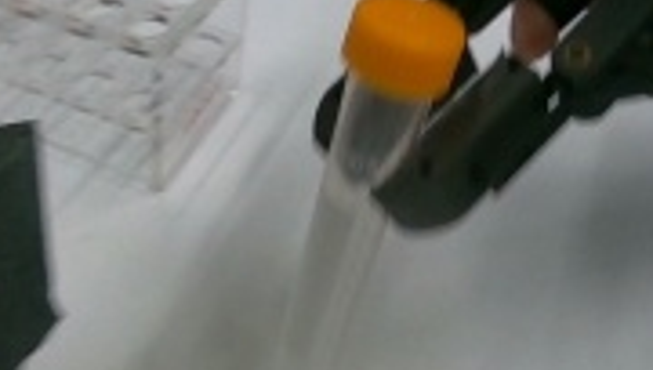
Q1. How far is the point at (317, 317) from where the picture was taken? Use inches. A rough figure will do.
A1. Its depth is about 8 inches.

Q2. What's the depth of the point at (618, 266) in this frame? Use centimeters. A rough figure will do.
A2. I'd say 34 centimeters.

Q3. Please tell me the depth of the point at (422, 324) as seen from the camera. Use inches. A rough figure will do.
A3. I'd estimate 12 inches.

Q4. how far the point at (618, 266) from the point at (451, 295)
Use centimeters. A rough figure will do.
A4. Straight line: 8 centimeters.

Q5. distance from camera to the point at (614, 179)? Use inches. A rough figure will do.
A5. 15 inches or so.

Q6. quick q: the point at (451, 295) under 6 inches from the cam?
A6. No.

